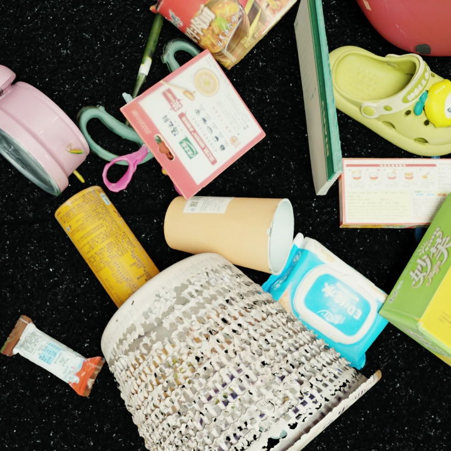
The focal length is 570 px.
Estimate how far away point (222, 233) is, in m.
0.563
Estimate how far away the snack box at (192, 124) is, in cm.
60.9
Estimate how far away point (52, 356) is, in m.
0.601
